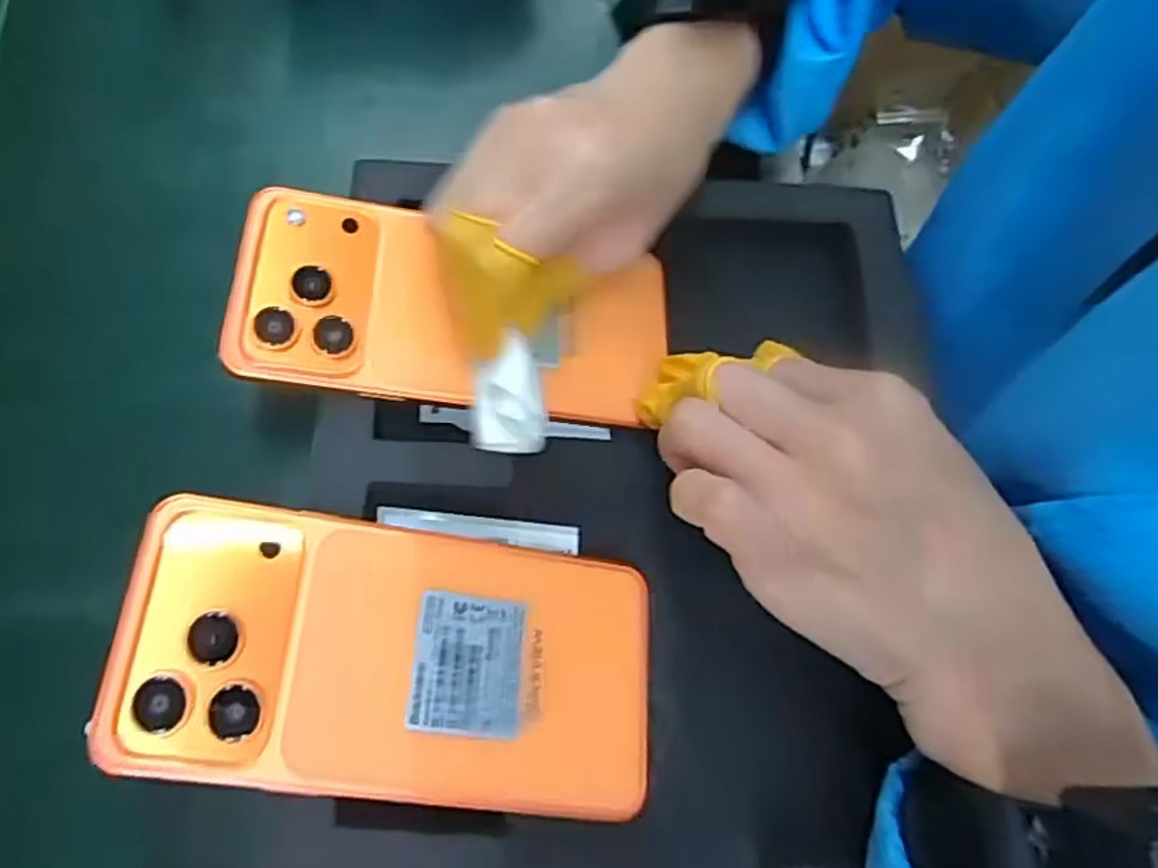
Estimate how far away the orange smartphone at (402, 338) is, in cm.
28.7
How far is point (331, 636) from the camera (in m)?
0.238
